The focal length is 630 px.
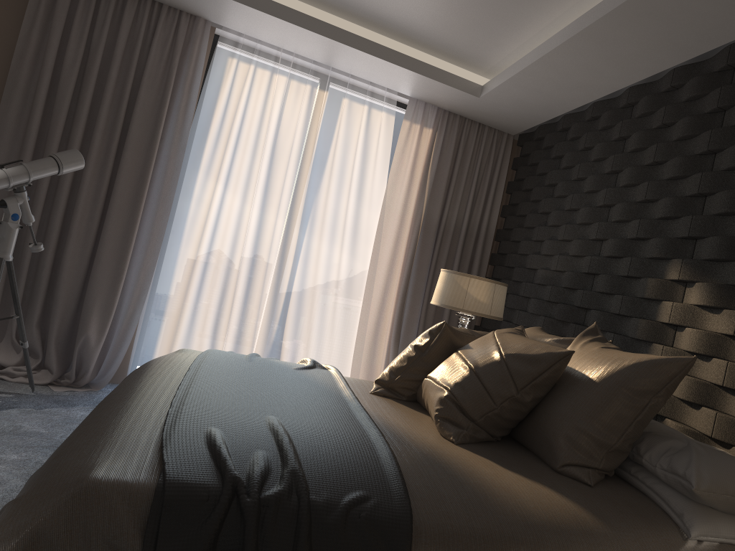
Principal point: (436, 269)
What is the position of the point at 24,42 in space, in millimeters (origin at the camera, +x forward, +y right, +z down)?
(3798, -2482, -1363)

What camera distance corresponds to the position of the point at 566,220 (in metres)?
4.05

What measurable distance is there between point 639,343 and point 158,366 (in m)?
2.14

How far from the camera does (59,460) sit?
1.48 meters

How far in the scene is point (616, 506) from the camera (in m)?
1.84

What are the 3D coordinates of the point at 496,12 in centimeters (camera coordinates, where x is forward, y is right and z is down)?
(351, 33, -143)

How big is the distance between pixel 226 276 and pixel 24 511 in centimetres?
322

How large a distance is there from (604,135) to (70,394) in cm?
355

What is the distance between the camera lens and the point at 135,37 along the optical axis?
4050 millimetres

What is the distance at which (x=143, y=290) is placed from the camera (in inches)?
162

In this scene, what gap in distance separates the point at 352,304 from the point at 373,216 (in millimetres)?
695

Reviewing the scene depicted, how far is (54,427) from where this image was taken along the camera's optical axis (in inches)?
124

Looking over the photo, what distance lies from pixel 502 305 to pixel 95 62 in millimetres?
2930

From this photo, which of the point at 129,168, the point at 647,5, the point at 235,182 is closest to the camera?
the point at 647,5

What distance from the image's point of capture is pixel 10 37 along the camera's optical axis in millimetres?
3841

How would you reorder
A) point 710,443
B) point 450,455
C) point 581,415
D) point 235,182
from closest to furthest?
point 450,455 < point 581,415 < point 710,443 < point 235,182

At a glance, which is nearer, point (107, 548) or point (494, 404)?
point (107, 548)

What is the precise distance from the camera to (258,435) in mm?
1660

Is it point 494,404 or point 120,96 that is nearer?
point 494,404

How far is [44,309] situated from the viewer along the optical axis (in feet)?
12.7

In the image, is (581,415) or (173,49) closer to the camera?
(581,415)

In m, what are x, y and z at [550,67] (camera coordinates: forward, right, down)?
(3.64, 0.65, -1.16)

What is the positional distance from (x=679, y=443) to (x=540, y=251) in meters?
2.39
